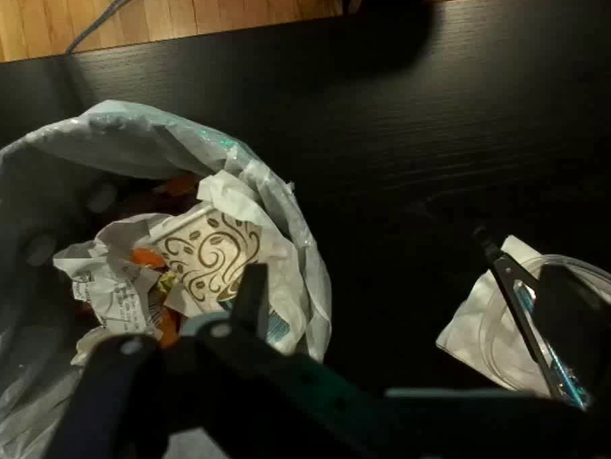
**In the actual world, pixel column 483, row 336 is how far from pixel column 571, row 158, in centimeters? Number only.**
23.9

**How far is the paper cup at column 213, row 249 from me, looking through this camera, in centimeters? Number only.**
33.6

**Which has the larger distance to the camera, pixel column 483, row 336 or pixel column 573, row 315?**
pixel column 483, row 336

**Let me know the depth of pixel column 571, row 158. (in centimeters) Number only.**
59.8

